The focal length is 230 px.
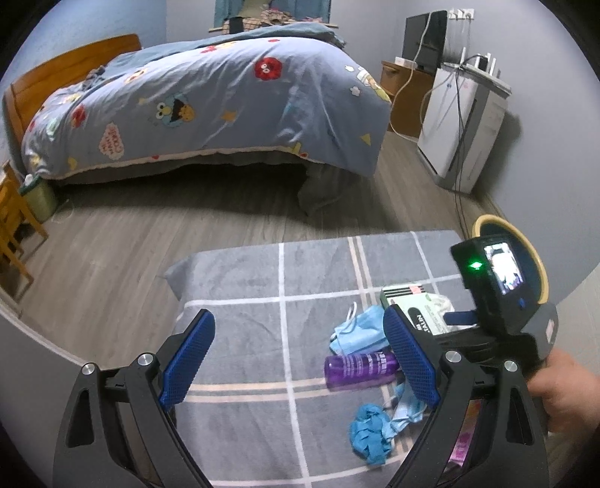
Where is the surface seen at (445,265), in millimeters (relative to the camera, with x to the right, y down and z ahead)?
(263, 32, 358)

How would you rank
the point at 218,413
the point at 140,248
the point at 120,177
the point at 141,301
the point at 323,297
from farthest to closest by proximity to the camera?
the point at 120,177, the point at 140,248, the point at 141,301, the point at 323,297, the point at 218,413

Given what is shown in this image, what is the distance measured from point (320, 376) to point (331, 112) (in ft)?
1.923

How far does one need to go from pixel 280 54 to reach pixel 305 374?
71.6 cm

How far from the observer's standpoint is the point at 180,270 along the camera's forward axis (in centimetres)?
34.5

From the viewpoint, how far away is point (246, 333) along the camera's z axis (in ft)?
0.903

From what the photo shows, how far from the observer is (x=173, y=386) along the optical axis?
62 mm

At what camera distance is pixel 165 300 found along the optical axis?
0.531 m

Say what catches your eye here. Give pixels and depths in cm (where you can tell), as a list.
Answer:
- wooden chair [11, 225]
- blue glove [369, 435]: 17.7 cm
- white appliance [445, 124]: 82.5 cm
- blue quilt [210, 94]: 52.1 cm
- wooden cabinet [405, 98]: 116.0 cm
- bottle [359, 366]: 22.8 cm

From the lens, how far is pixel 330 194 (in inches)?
30.55

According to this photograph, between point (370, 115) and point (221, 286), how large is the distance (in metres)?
0.553

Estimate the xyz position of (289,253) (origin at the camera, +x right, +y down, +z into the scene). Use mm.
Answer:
(-17, 8, 361)

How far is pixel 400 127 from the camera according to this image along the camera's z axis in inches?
52.58

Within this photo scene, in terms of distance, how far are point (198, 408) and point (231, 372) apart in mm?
65

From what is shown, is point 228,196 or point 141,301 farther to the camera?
point 228,196

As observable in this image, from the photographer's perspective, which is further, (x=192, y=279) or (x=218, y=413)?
(x=192, y=279)

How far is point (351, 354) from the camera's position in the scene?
24.5 centimetres

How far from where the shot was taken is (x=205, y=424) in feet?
0.626
